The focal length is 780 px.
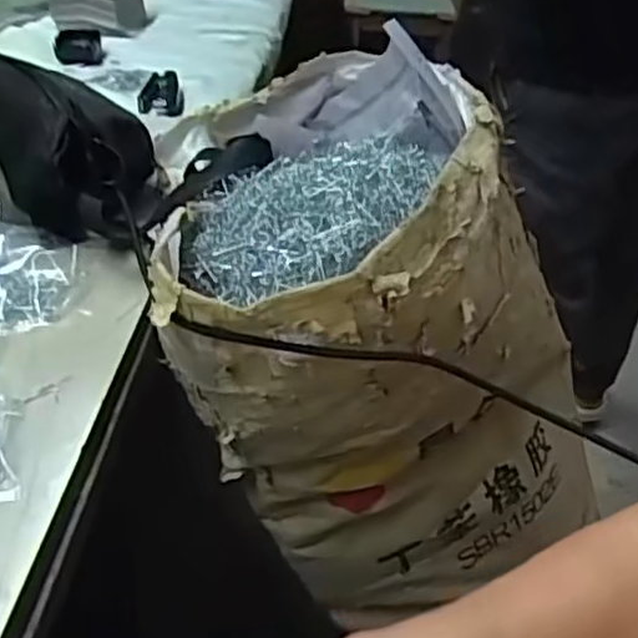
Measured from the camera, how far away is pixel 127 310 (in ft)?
1.808

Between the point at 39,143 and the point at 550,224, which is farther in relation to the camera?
the point at 550,224

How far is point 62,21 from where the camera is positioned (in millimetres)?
1115

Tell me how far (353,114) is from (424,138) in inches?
5.24

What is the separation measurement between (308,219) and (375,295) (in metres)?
0.082

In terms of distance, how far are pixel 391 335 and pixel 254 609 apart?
19.00 inches

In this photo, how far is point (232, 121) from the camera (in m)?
0.752

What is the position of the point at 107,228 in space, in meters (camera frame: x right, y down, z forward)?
(-0.161, -0.069, 0.615)

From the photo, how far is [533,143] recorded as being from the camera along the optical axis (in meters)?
0.903

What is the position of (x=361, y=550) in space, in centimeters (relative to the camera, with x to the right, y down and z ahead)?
(3.8, 20.4, 68.1)

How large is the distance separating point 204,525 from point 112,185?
353 millimetres

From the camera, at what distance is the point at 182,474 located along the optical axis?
0.752 meters

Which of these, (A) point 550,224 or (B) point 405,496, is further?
(A) point 550,224

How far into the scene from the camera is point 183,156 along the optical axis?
741 millimetres

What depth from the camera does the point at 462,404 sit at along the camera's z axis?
58.8cm

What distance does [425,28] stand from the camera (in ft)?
7.749

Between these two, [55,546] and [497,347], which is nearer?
[55,546]

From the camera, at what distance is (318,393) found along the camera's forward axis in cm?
50.5

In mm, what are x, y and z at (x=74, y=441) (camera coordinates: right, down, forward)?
(-137, 70, 452)

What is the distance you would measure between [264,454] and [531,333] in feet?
0.782

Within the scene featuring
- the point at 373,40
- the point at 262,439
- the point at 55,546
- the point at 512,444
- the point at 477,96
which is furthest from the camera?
the point at 373,40

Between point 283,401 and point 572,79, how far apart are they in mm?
658

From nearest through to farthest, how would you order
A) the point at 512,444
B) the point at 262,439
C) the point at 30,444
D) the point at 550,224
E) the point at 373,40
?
the point at 30,444, the point at 262,439, the point at 512,444, the point at 550,224, the point at 373,40
